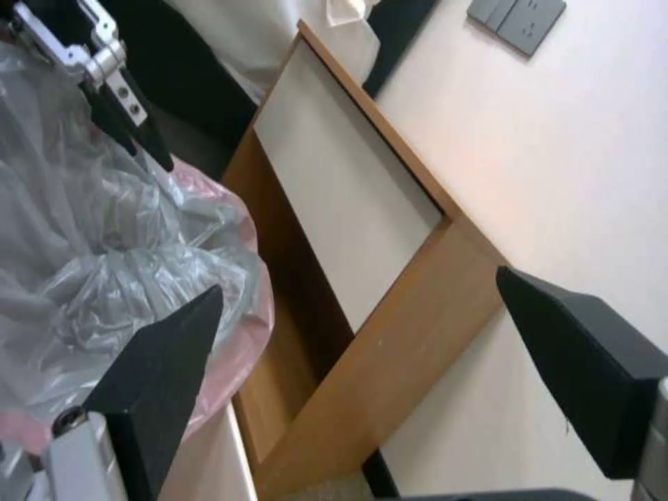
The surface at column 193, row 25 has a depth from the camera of 554 mm.
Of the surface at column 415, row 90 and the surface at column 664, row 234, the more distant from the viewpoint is the surface at column 415, row 90.
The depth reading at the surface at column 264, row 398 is 585 mm.
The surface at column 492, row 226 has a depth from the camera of 646 mm.
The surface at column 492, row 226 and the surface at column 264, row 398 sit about 486 mm from each other.
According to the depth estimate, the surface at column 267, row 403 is 582 mm from the camera.
